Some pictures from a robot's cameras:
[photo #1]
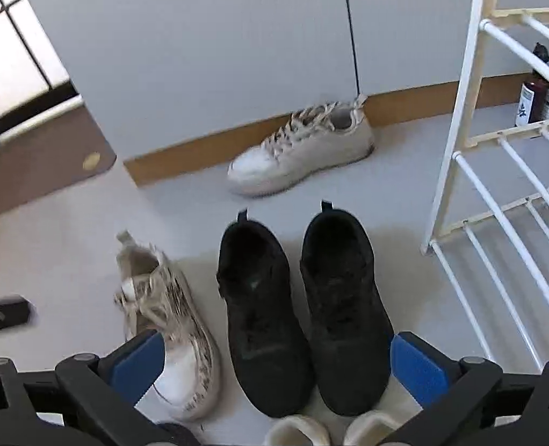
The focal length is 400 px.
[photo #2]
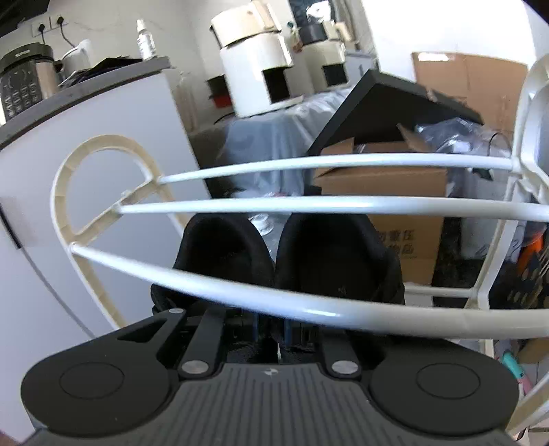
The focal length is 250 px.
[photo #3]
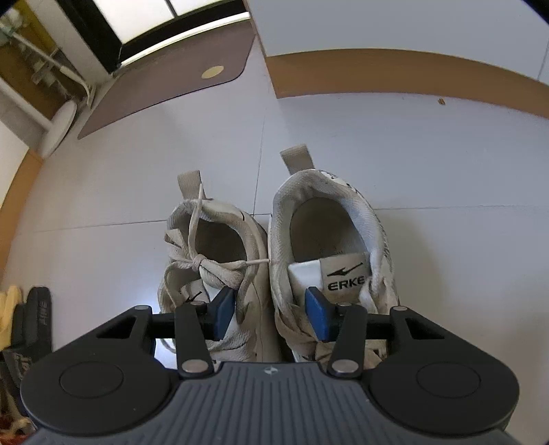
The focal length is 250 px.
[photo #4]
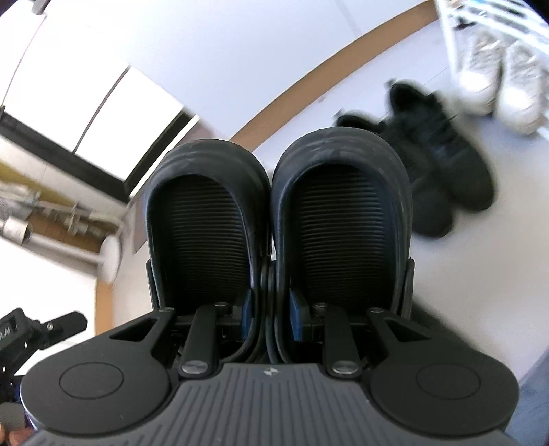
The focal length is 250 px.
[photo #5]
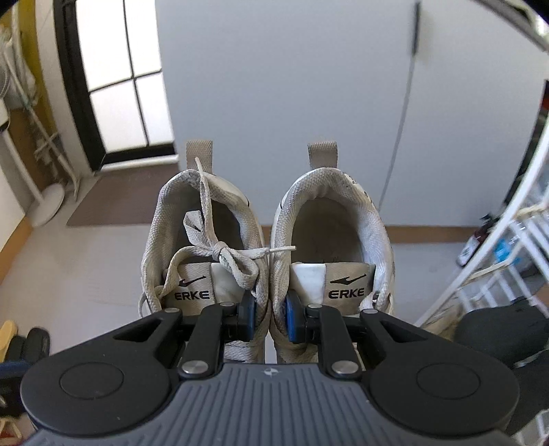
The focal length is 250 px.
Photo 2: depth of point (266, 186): 741 mm
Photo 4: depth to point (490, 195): 275 mm
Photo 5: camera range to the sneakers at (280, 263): 129 mm
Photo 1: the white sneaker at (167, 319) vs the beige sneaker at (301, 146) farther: The beige sneaker
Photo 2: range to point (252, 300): 80 mm
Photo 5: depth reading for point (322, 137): 481 mm
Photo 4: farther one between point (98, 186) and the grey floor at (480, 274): Point (98, 186)
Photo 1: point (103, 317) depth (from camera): 649 mm
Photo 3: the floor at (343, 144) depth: 311 mm
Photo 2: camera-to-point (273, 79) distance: 653 mm
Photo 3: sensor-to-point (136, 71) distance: 662 mm
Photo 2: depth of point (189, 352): 61 mm
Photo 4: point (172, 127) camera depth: 1049 mm
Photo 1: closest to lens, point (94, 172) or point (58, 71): Point (94, 172)
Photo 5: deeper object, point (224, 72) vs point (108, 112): Point (108, 112)
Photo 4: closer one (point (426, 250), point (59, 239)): Point (426, 250)
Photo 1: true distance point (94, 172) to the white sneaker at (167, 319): 568 mm
